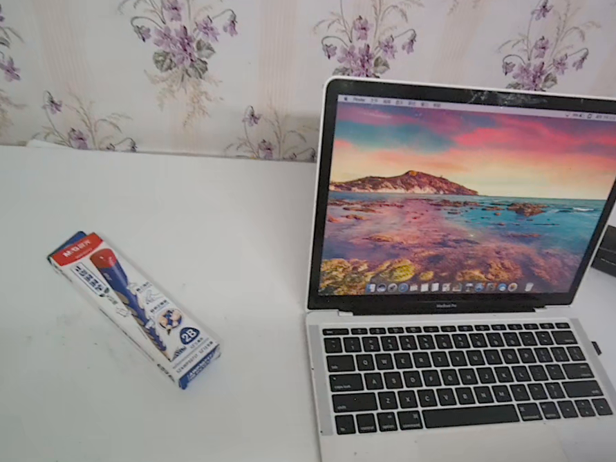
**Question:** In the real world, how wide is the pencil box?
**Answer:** I'd put it at 51 mm.

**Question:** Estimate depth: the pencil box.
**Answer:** Around 428 mm.

